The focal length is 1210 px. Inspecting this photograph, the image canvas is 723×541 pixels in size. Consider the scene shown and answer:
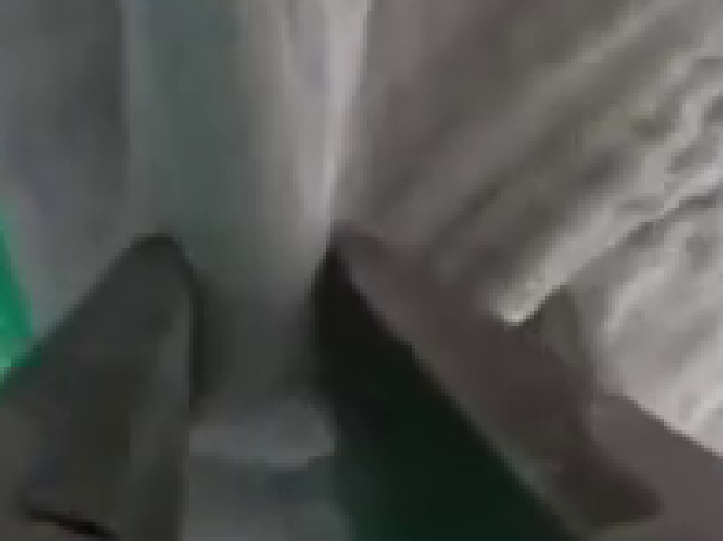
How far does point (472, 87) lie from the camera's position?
132 mm

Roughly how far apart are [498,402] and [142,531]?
23 millimetres

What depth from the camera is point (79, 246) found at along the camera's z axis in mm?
118

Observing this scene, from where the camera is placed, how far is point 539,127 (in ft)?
0.444

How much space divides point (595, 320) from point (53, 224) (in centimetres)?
6.5

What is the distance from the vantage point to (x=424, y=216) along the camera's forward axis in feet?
0.427

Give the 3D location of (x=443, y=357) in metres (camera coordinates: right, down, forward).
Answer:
(0.005, 0.006, 0.084)

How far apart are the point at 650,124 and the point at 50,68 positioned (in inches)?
2.71

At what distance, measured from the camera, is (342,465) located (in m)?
0.101

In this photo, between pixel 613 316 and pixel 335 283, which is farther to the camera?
pixel 613 316

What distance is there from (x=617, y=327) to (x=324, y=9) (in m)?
0.064

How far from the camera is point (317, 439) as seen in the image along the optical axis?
0.109 m

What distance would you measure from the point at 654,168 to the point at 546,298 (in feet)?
0.063

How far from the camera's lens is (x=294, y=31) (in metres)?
0.099

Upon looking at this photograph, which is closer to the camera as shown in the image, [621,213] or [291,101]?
[291,101]

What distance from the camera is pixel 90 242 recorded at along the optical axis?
0.117m

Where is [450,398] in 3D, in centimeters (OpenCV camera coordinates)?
(0.5, 0.8, 7.9)

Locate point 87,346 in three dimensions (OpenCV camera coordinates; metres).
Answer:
(-0.019, 0.005, 0.082)

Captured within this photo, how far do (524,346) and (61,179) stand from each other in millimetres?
51

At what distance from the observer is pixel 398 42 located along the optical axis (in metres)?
0.128
